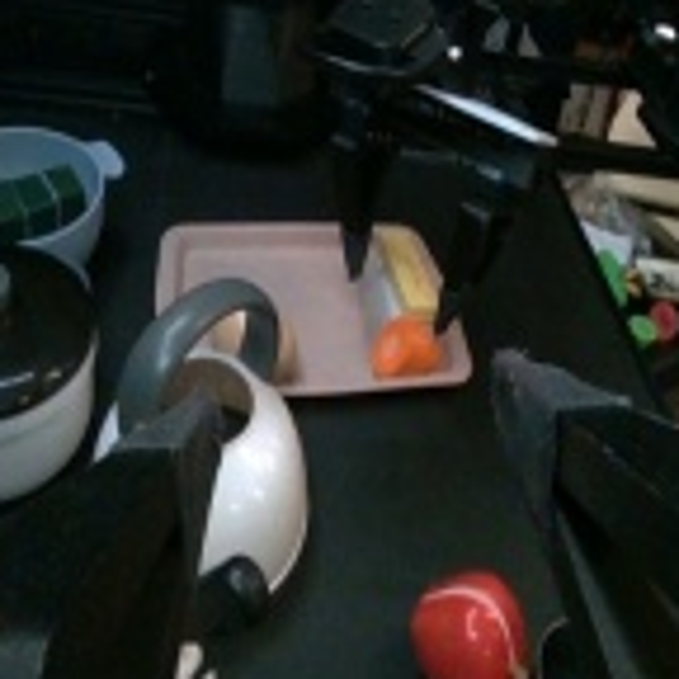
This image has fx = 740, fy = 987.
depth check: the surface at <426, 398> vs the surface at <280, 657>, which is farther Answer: surface at <426, 398>
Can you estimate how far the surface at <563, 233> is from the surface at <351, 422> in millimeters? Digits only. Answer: 269
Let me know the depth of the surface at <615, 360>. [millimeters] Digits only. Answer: 544
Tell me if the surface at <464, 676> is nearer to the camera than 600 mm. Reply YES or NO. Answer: YES
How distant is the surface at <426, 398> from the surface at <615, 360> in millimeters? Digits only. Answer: 156
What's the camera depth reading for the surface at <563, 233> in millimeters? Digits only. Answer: 632
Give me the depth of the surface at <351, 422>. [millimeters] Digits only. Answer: 469
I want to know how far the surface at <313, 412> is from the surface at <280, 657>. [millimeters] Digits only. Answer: 129
